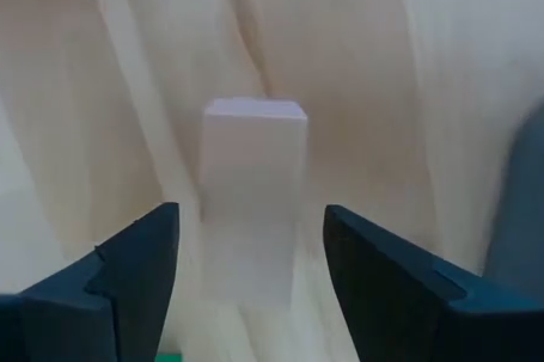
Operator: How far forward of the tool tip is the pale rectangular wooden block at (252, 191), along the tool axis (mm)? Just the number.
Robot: 14
